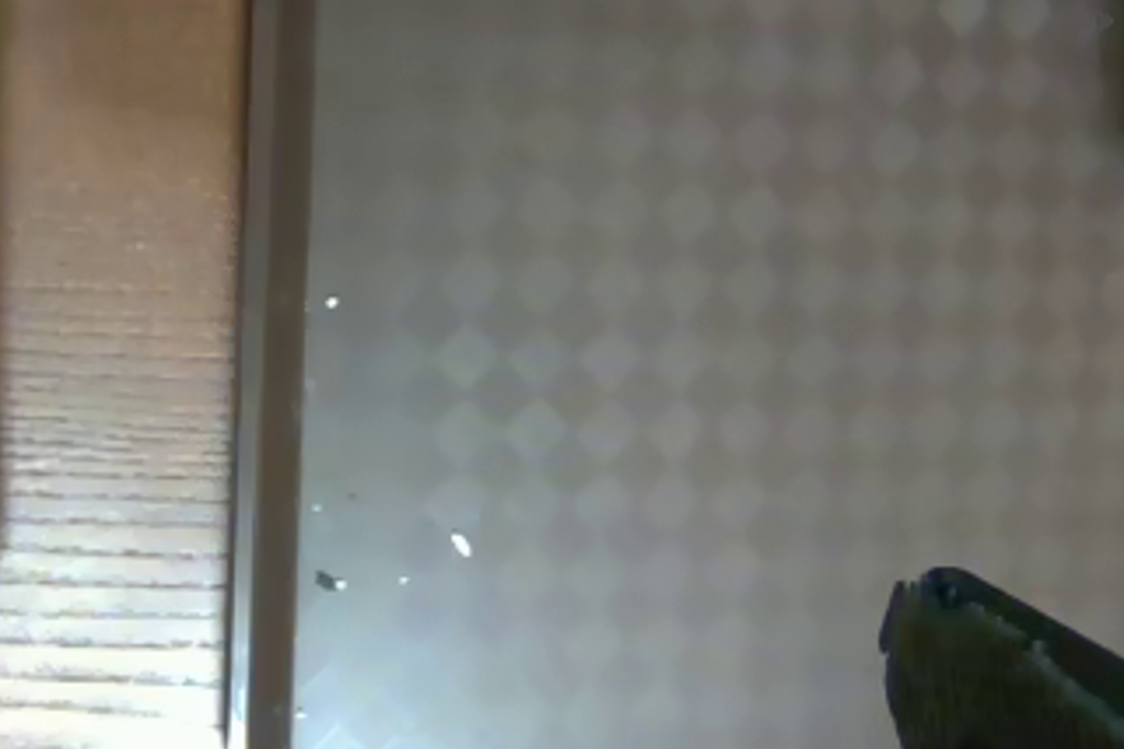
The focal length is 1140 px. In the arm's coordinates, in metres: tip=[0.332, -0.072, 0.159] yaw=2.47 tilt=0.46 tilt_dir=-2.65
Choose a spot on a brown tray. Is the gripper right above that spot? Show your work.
Brown tray: pixel (747, 127)
Where the gripper would land: (254, 355)
Error right in the picture ≈ 0.118 m
Error up in the picture ≈ 0.054 m
Picture right, in the arm's axes = (cos(yaw), sin(yaw)) = (cos(2.47), sin(2.47)) = (-0.783, 0.622)
Picture up, in the arm's axes = (-sin(yaw), cos(yaw)) = (-0.622, -0.783)
Move = error right × picture right + error up × picture up = 0.118 × (-0.783, 0.622) + 0.054 × (-0.622, -0.783) = (-0.126, 0.031) m
Goal = tip + move = (0.332, -0.072) + (-0.126, 0.031) = (0.206, -0.041) m
Distance to move = √((-0.126)² + 0.031²) = 0.130 m
Lined up (within 0.02 m)? 0.130 ≥ 0.02, so no
